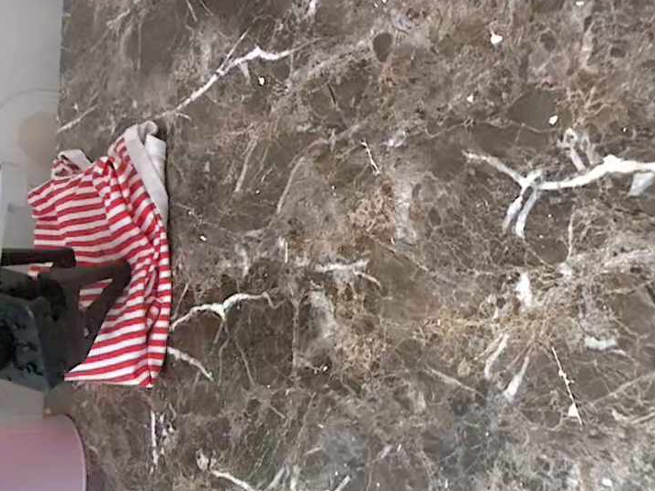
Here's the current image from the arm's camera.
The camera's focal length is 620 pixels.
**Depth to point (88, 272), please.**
About 20.9 inches.

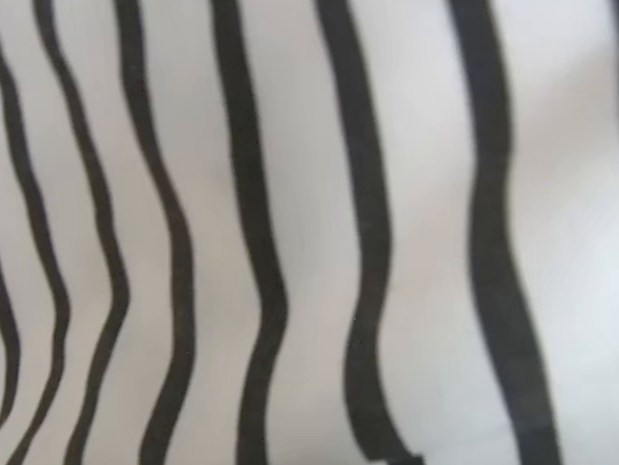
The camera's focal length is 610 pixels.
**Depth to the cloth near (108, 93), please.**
About 4.4 inches.

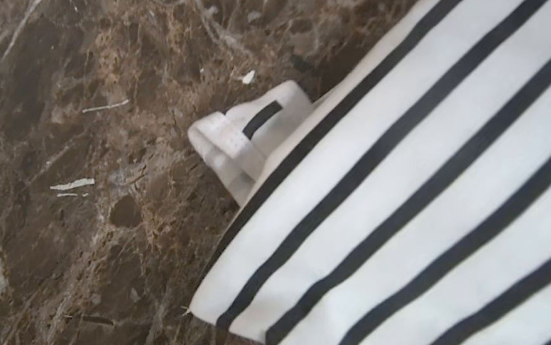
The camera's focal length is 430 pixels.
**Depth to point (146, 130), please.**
About 8.3 inches.

